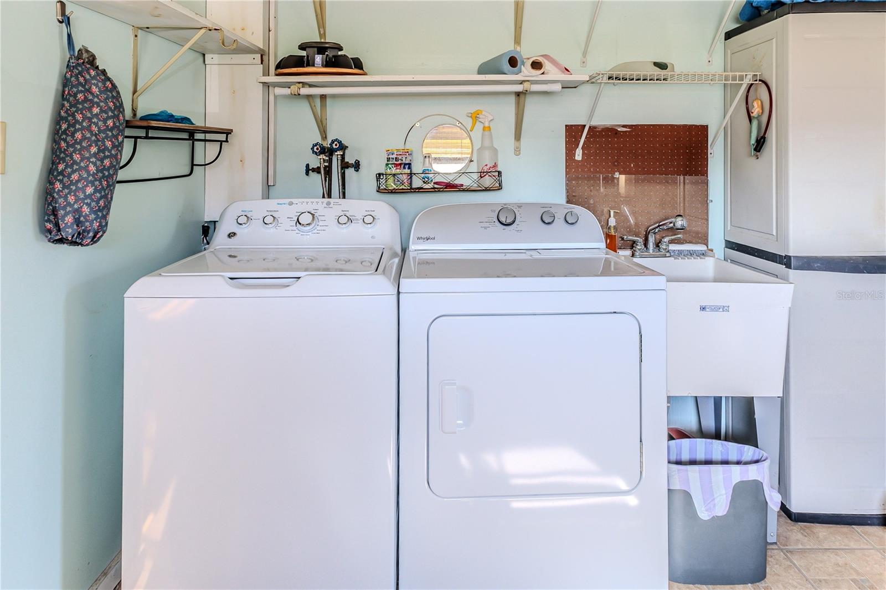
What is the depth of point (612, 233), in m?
2.68
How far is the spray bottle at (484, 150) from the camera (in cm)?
265.8
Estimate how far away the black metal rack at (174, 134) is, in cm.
222.1
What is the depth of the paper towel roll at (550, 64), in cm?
237.7
